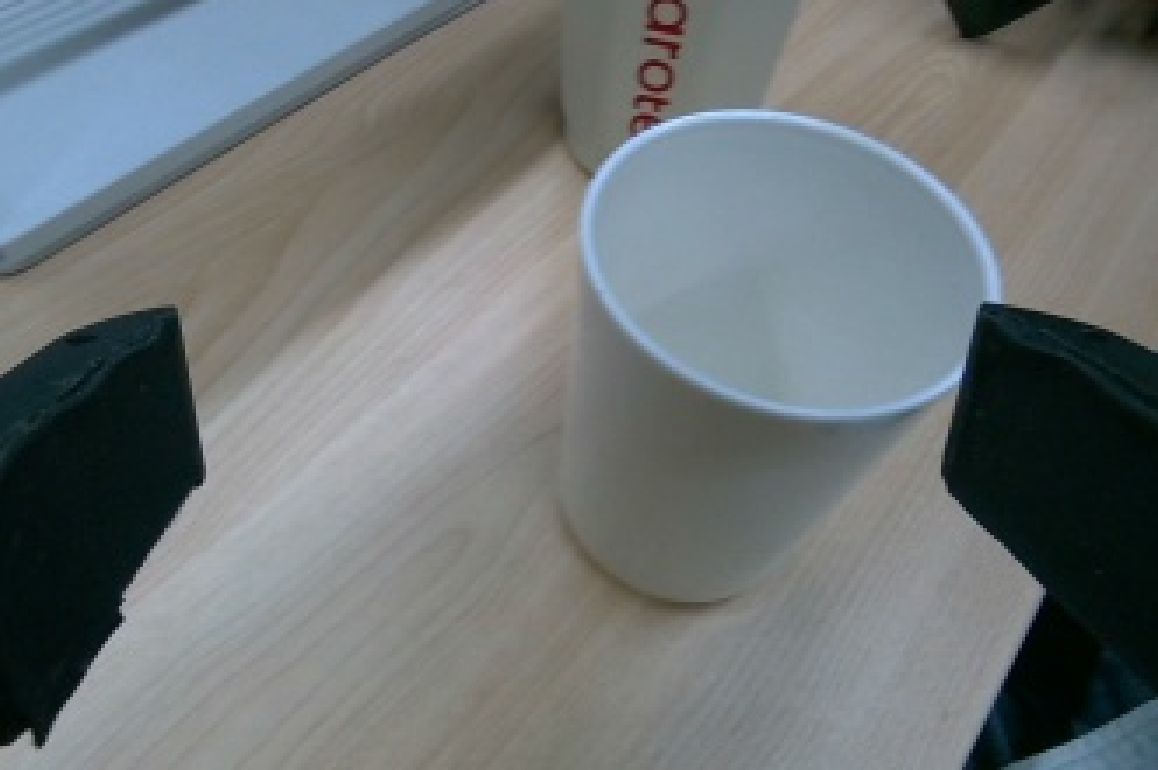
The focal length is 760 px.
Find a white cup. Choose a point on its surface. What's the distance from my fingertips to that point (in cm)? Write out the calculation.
Where the fingertips would meet: pixel (586, 364), depth: about 11.2 cm
White cup: pixel (792, 281), depth: about 18.1 cm
Ahead = object depth - fingertip depth = 18.1 - 11.2 = 6.9 cm
Right of the fingertips: about 5.5 cm
Down from the fingertips: about -1.8 cm
Straight-line distance = sqrt(ahead^2 + right^2 + down^2) = sqrt(6.9^2 + 5.5^2 + (-1.8)^2) = 9.0 cm
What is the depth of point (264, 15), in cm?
32.7
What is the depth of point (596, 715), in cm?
18.3
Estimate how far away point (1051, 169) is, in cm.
30.7
